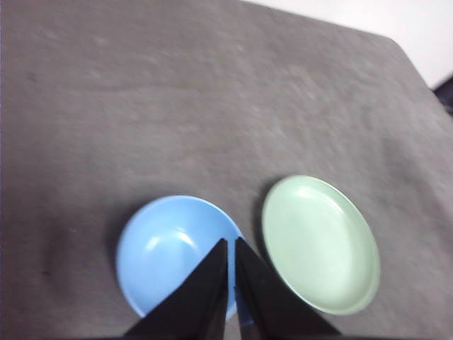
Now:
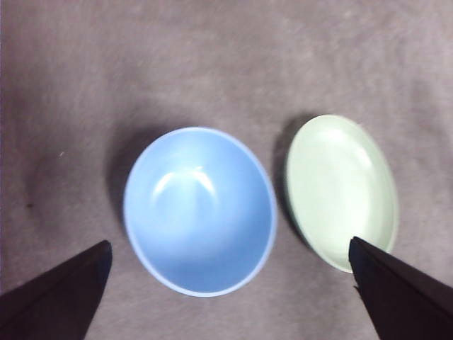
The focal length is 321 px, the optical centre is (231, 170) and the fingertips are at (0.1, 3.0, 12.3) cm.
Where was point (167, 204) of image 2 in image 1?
[156, 262]
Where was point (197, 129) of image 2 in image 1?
[178, 197]
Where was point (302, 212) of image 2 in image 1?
[280, 261]
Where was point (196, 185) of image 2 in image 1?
[181, 245]
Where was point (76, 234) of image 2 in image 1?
[83, 294]
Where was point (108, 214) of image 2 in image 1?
[109, 276]
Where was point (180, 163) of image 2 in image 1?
[166, 227]
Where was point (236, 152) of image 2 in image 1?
[213, 214]
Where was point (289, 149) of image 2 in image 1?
[264, 207]
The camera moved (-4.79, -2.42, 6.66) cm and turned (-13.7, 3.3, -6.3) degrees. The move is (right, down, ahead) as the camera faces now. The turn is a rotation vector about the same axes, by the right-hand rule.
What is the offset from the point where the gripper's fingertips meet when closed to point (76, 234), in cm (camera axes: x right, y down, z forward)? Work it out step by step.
Same point in image 1: (83, 294)
Lens distortion: small
Corrected for the turn = (83, 294) rotated by (13.7, -3.3, 6.3) degrees = (60, 197)
Shift in y = 197 - 234 = -37 px
Pixels from centre = 197 - 170 = 27 px
Depth = (focal length · move down - pixels from centre · move ahead) / shift = (321 · (-2.42) - 27 · 6.66) / (-37) = (-776.82 - 179.82) / (-37) = -956.64 / (-37) = 25.9 cm
Right of the camera = (x - centre x) · depth / focal length = (76 - 231) · 25.9 / 321 = -12.5 cm
Down from the camera = (y - centre y) · depth / focal length = (234 - 170) · 25.9 / 321 = 5.2 cm
Offset = (right, down, depth) - fingertips = (-12.5, 5.2, 25.9) - (0.1, 3.0, 12.3) = (-12.6, 2.2, 13.6) cm
If I closed now, would that point be between the fingertips? no
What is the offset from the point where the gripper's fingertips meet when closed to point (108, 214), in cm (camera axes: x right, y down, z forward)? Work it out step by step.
Same point in image 1: (109, 276)
Lens distortion: small
Corrected for the turn = (109, 276) rotated by (13.7, -3.3, 6.3) degrees = (87, 183)
Shift in y = 183 - 214 = -31 px
Pixels from centre = 183 - 170 = 13 px
Depth = (focal length · move down - pixels from centre · move ahead) / shift = (321 · (-2.42) - 13 · 6.66) / (-31) = (-776.82 - 86.58) / (-31) = -863.4 / (-31) = 27.9 cm
Right of the camera = (x - centre x) · depth / focal length = (108 - 231) · 27.9 / 321 = -10.7 cm
Down from the camera = (y - centre y) · depth / focal length = (214 - 170) · 27.9 / 321 = 3.8 cm
Offset = (right, down, depth) - fingertips = (-10.7, 3.8, 27.9) - (0.1, 3.0, 12.3) = (-10.8, 0.8, 15.6) cm
If I closed now, would that point be between the fingertips? no
